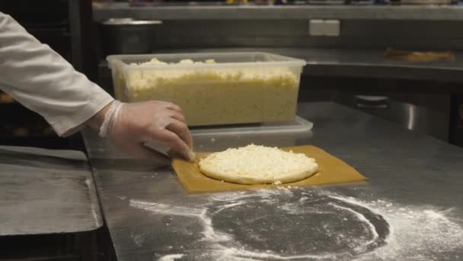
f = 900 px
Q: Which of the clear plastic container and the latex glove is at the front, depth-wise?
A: the latex glove
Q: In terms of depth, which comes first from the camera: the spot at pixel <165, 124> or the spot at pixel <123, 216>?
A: the spot at pixel <123, 216>
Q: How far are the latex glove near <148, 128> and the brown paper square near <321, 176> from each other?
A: 0.33 m
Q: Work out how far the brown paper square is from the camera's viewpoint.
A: 1.61 m
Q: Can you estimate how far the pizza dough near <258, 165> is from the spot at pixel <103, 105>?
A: 0.33 m
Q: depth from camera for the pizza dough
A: 1.62 m
